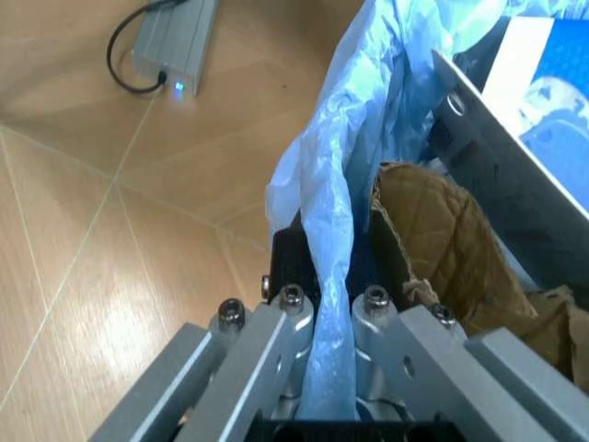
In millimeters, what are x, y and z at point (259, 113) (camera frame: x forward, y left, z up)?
(729, 81, 202)

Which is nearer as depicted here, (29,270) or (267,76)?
(29,270)

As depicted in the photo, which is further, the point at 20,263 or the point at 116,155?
the point at 116,155

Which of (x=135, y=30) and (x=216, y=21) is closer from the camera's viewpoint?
(x=135, y=30)

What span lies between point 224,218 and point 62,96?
0.366 metres

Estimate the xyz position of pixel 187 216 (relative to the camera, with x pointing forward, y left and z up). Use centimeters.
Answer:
(59.1, 21.0, 1.1)

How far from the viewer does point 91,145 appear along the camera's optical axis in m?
0.573

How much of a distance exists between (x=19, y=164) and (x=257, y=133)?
17.60 inches

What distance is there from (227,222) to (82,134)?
0.306 m

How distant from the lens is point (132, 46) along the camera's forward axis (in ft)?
2.189

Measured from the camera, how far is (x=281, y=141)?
0.724 meters

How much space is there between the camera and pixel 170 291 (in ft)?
1.763

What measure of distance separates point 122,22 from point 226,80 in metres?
0.236

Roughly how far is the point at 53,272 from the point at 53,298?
0.034m

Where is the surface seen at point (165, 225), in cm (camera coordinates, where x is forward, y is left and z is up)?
(57.2, 24.6, -0.1)

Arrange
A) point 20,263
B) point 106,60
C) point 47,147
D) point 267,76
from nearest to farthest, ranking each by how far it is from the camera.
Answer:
point 20,263 < point 47,147 < point 106,60 < point 267,76

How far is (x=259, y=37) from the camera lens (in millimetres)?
810

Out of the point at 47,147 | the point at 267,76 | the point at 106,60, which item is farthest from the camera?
the point at 267,76

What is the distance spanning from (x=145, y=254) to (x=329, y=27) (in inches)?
29.15

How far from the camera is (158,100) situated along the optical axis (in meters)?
0.651

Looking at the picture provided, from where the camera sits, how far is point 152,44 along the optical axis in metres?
0.643

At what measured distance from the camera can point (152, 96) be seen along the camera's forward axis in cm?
64.9

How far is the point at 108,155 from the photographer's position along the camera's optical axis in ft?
1.895
